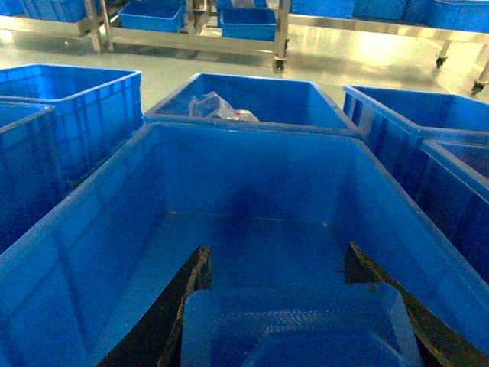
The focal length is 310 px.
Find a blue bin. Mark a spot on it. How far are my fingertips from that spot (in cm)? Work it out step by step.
Where the fingertips would meet: at (278, 261), depth ≈ 10.0 cm
Blue bin: at (284, 326), depth ≈ 6.2 cm
Forward = object depth - fingertip depth = 6.2 - 10.0 = -3.8 cm
Right of the fingertips ≈ -0.2 cm
Down from the fingertips ≈ 0.5 cm
Total distance = sqrt(forward^2 + right^2 + down^2) = sqrt((-3.8)^2 + (-0.2)^2 + 0.5^2) = 3.8 cm
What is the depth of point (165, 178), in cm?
49.4
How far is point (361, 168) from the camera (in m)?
0.41
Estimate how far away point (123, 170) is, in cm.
34.9
